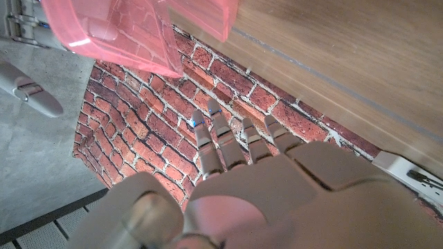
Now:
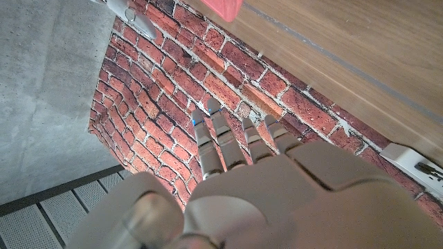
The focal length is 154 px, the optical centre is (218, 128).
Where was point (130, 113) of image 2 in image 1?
[118, 134]
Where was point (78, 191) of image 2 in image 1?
[61, 221]
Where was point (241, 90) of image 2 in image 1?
[232, 106]
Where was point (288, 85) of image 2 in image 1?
[278, 99]
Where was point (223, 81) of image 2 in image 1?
[214, 98]
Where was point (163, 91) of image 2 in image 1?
[151, 110]
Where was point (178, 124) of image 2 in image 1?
[169, 143]
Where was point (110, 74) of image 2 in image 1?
[96, 95]
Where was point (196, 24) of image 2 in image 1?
[184, 43]
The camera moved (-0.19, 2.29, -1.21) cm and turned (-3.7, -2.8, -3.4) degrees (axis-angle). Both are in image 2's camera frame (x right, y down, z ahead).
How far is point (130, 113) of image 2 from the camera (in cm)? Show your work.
In image 1: (118, 134)
Lens distortion: small
Corrected for the turn = (118, 134) rotated by (3.7, 2.8, 3.4) degrees = (128, 118)
Shift in y = 118 - 113 = 5 px, too small to triangulate
Depth ~ 82.3 cm
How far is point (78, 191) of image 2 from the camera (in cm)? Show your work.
In image 1: (61, 221)
Lens distortion: small, but non-square pixels can throw off triangulation
Depth ~ 129.4 cm
